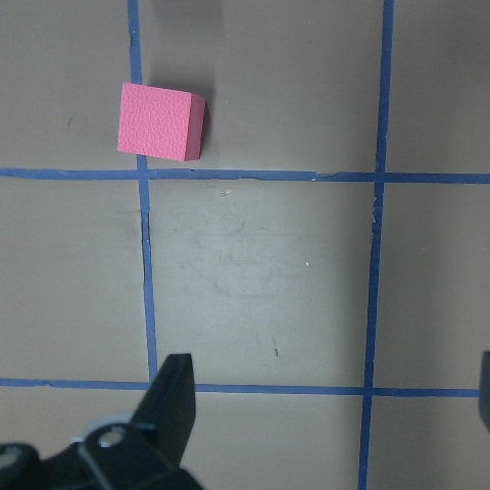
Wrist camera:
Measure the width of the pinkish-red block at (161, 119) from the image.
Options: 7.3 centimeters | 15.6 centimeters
7.3 centimeters
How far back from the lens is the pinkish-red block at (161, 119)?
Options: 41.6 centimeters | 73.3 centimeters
41.6 centimeters
